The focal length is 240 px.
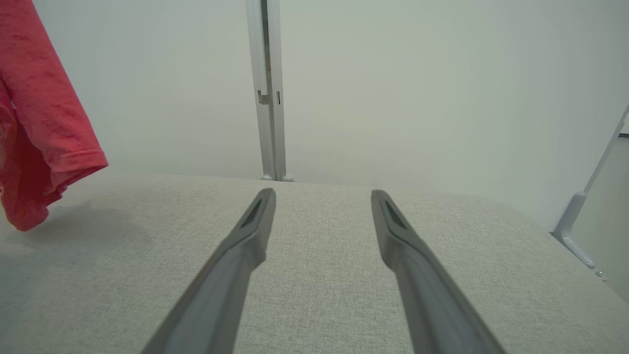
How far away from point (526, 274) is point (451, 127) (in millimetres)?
497

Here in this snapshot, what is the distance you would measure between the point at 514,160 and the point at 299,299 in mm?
782

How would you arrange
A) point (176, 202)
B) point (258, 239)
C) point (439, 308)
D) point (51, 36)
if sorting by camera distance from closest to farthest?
point (439, 308), point (258, 239), point (176, 202), point (51, 36)

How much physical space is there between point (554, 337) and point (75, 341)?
0.43m

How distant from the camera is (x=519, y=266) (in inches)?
11.30

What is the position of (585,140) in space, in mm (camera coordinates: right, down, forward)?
(776, -101, 657)

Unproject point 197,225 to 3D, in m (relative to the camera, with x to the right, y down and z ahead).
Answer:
(-0.162, 0.068, 0.333)

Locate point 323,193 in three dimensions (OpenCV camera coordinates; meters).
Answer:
(0.016, 0.032, 0.434)

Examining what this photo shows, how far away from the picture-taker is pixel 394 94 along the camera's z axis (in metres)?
0.66

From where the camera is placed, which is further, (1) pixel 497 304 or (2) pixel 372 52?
(2) pixel 372 52

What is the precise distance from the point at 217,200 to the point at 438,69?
24.33 inches

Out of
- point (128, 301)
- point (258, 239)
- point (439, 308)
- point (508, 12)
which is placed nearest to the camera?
point (439, 308)

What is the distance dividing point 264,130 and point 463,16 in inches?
23.32

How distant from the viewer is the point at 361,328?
213 mm

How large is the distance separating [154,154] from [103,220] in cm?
53.3

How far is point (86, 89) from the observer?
72.8cm

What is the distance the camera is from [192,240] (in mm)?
306

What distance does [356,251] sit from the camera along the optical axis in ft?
0.97

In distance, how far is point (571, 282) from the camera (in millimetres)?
268

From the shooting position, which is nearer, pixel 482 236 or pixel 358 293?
pixel 358 293

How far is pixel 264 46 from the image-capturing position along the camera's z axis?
64.5 centimetres

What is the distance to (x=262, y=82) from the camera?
2.221ft

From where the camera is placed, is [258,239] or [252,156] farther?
[252,156]
